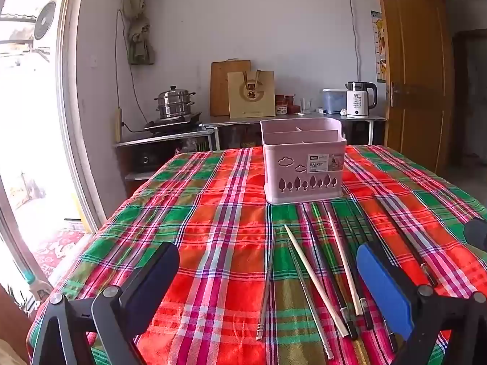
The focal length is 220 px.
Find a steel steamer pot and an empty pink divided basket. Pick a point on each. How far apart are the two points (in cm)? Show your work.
Steel steamer pot: at (173, 102), depth ≈ 134.3 cm
Empty pink divided basket: at (303, 162), depth ≈ 38.2 cm
Difference in the image plane ≈ 85.8 cm
Depth difference = 134.3 - 38.2 = 96.1 cm
Total distance = √(difference in the image plane² + depth difference²) = √(85.8² + 96.1²) = 128.8 cm
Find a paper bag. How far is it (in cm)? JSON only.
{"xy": [251, 93], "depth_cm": 141.0}
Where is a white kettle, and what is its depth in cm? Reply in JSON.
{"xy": [358, 98], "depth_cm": 126.7}
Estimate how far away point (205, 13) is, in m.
1.38
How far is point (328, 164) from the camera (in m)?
0.39
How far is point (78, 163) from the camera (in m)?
0.98
